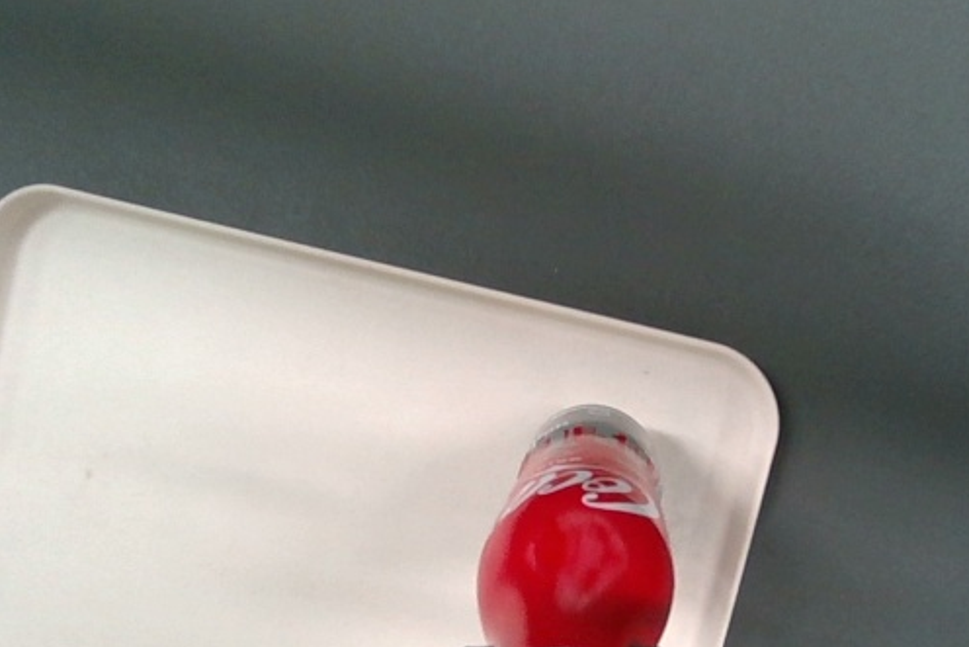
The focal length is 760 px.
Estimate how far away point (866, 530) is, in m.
0.332
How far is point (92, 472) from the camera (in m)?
0.359
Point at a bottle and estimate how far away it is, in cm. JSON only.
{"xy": [575, 577], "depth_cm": 17.3}
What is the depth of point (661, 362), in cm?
33.6
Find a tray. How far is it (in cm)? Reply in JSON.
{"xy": [245, 446], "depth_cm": 35.3}
